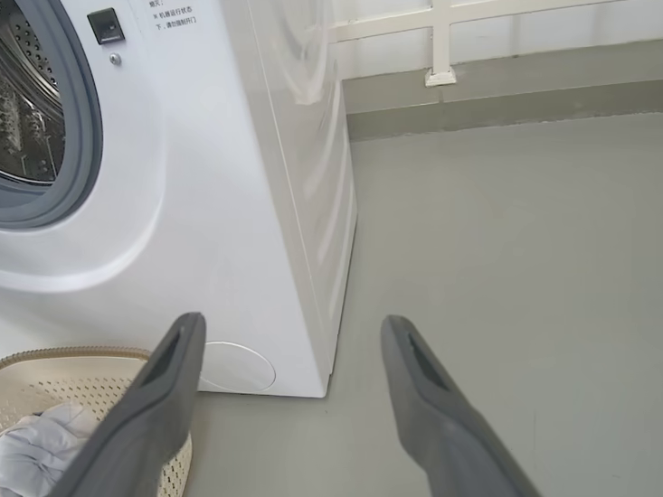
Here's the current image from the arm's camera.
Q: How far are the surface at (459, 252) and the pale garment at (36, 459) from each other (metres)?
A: 0.617 meters.
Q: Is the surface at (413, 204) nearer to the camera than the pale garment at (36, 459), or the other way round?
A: The pale garment at (36, 459).
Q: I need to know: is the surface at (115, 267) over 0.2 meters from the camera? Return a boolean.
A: True
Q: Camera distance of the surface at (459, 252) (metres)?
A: 0.722 meters.
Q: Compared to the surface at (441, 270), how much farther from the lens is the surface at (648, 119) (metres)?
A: 0.263 meters.
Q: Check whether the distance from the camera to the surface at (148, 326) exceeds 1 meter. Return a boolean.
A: False
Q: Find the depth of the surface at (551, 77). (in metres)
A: 1.028 meters.
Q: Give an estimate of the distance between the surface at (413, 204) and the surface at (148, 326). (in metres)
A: 0.535 meters.
